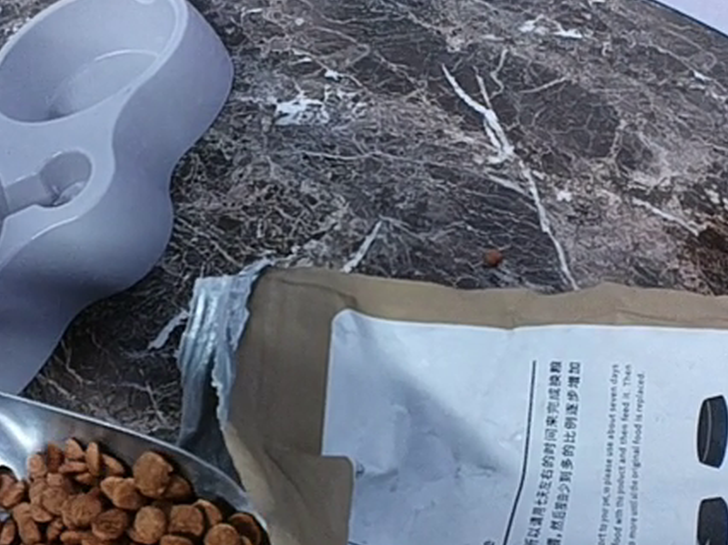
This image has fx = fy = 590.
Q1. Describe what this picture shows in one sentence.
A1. A torn-open brown bag with a white label lies on a dark marble-patterned surface, near a shiny metal container of brown kibble and a pale grey plastic pet bowl.

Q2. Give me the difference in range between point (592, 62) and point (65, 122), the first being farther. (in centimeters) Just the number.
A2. 7.7

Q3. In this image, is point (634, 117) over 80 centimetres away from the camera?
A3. no

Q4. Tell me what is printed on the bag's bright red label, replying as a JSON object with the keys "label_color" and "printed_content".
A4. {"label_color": "white, not red", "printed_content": "Chinese and English text about switching a pet's food gradually"}

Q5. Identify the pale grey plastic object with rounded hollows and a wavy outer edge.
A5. It is a pet feeding bowl.

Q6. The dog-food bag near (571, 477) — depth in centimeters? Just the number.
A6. 13.7

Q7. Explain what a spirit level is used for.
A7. A spirit level is used to check whether a surface is perfectly horizontal or vertical.

